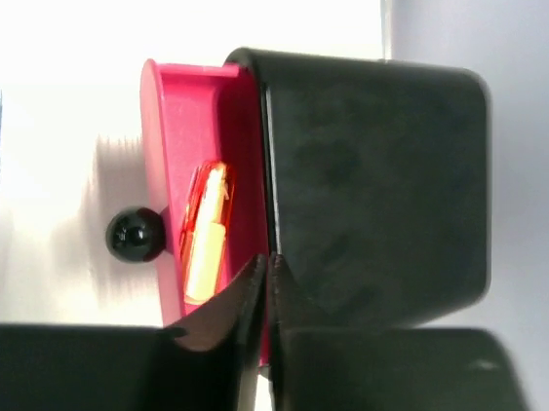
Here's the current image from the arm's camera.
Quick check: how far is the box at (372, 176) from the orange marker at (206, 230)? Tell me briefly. Close to 0.104 meters.
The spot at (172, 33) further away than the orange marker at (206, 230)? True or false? True.
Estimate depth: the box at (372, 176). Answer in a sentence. It's about 0.232 meters away.
